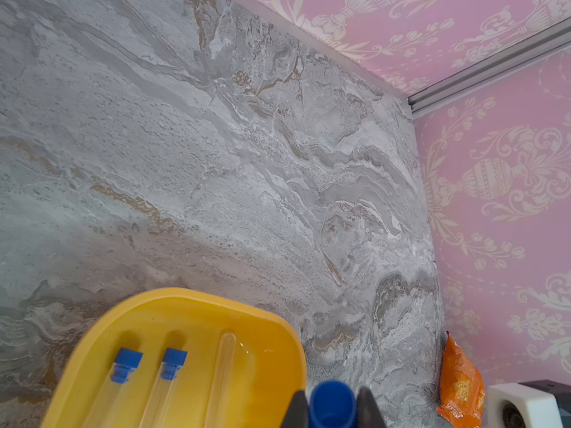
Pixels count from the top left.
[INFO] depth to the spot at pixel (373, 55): 54.5 cm
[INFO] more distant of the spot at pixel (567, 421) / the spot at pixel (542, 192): the spot at pixel (542, 192)
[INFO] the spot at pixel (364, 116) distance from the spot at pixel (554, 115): 36.1 cm
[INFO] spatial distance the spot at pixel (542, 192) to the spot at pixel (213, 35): 59.8 cm
